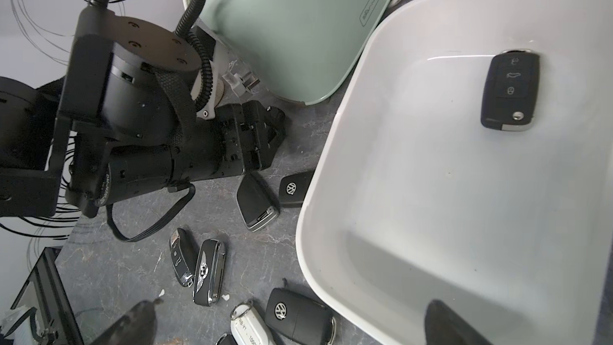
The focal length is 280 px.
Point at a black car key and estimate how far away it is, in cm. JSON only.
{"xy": [513, 72], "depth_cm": 21.8}
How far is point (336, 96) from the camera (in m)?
0.335
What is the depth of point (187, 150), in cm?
23.7
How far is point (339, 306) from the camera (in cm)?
18.1
